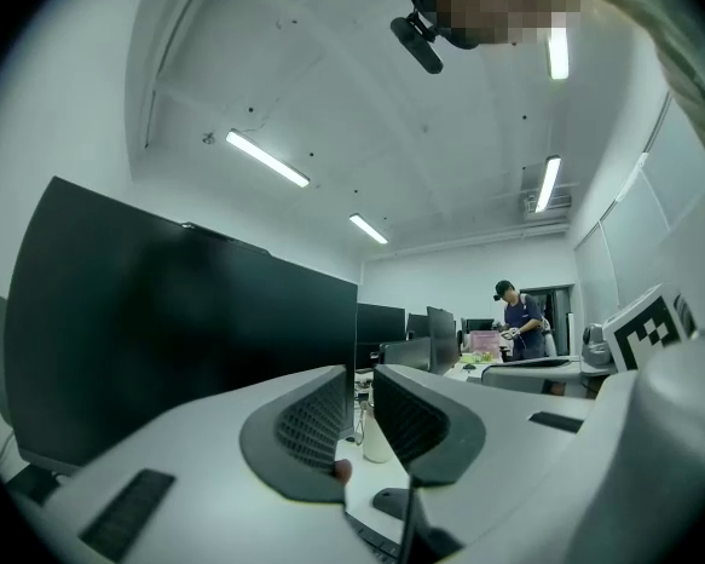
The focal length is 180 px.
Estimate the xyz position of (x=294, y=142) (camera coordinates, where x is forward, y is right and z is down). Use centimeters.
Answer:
(226.3, -89.6, -206.7)

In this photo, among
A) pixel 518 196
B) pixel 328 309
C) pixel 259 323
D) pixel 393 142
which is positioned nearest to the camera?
pixel 259 323

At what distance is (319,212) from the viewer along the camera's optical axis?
3971mm

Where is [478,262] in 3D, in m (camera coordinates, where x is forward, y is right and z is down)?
(3.664, 2.905, -0.450)

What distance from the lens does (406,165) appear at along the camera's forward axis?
8.404 feet

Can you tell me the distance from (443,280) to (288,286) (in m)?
4.407

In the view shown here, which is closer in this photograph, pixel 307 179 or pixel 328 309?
pixel 328 309

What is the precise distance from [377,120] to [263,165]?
1.972 metres

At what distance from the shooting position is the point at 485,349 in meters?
1.702

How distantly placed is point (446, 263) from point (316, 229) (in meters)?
3.302

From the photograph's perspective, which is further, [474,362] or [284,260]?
[474,362]

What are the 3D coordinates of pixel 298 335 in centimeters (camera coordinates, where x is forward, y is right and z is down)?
(28.3, -8.7, 8.6)

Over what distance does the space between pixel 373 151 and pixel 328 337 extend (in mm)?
2952

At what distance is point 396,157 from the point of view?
2.449 m

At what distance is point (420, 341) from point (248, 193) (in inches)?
148.50

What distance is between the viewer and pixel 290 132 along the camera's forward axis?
2.095 m

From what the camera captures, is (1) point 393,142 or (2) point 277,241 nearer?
(1) point 393,142

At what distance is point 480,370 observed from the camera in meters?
1.146

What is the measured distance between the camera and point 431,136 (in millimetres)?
1964

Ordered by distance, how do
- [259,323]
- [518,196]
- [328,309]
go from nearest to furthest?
[259,323] < [328,309] < [518,196]

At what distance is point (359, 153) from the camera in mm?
2440

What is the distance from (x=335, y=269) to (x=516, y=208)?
457.1 centimetres

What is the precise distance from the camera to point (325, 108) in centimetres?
175.0
